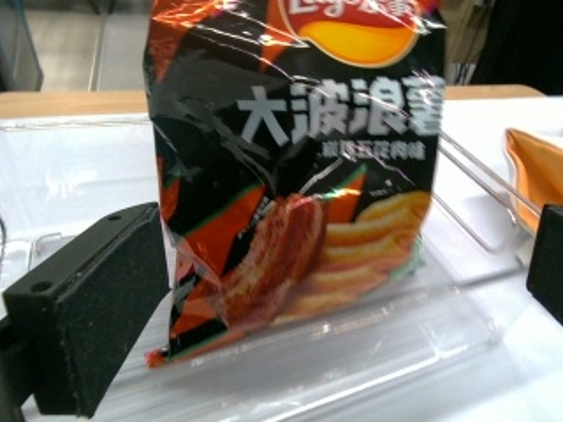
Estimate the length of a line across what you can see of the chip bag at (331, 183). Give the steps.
Actual size: about 11.3 cm
Edges: (160, 183), (431, 183)
Apparent size = 431 - 160 = 271 px
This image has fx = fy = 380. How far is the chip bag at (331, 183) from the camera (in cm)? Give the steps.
Depth = focal length * actual size / apparent size = 380 * 11.3 / 271 = 15.8 cm
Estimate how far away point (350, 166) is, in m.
0.153
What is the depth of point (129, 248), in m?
0.077
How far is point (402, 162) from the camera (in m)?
0.157
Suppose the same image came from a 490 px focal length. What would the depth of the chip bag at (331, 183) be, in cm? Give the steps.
Depth = focal length * actual size / apparent size = 490 * 11.3 / 271 = 20.4 cm
